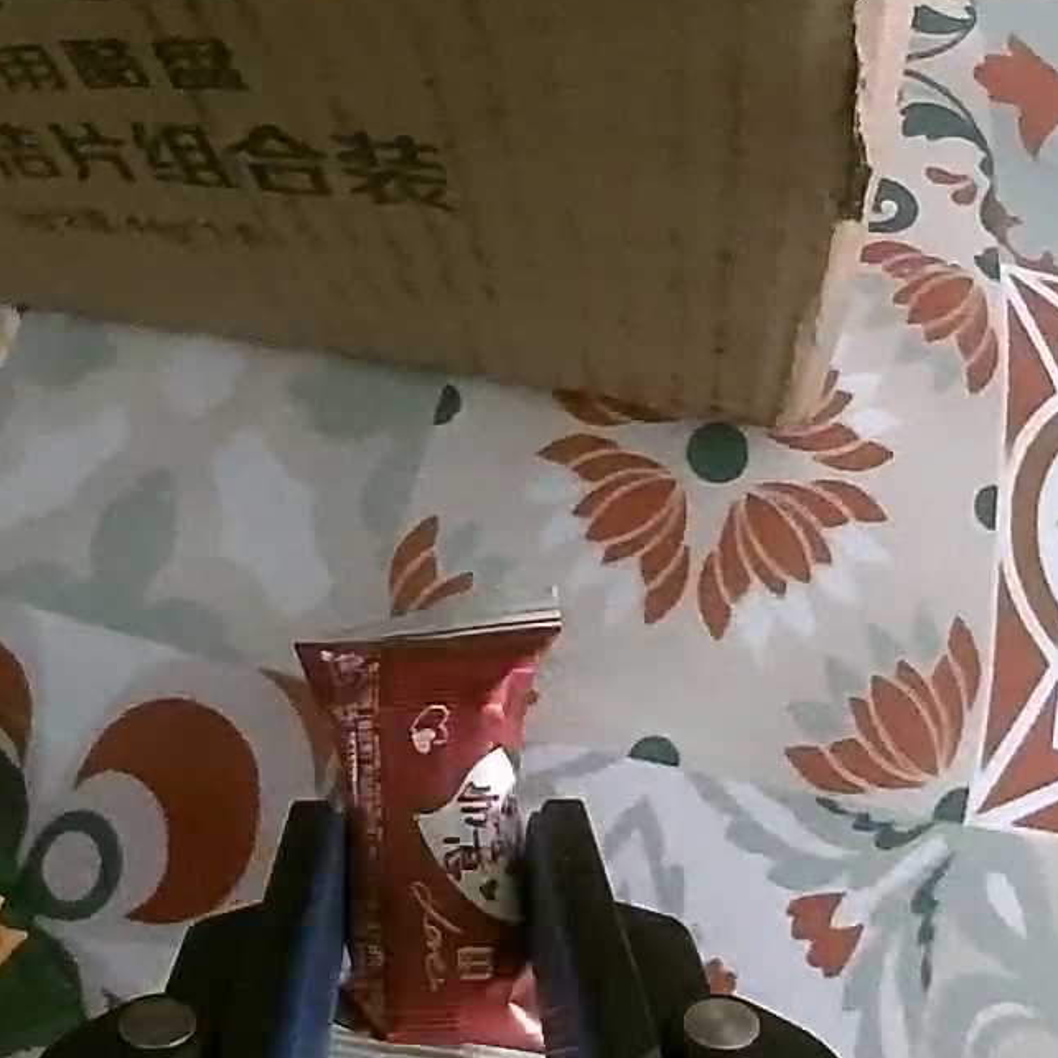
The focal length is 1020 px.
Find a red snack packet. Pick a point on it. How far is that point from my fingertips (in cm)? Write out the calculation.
Where the fingertips would meet: pixel (444, 838), depth ~ 12.9 cm
Red snack packet: pixel (424, 714), depth ~ 11.5 cm
Ahead = object depth - fingertip depth = 11.5 - 12.9 = -1.4 cm
Right of the fingertips ~ -0.2 cm
Down from the fingertips ~ -1.9 cm
Distance = sqrt(ahead**2 + right**2 + down**2) = sqrt((-1.4)**2 + (-0.2)**2 + (-1.9)**2) = 2.4 cm
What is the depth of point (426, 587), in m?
0.15
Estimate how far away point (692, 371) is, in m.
0.14
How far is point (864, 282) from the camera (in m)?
0.16
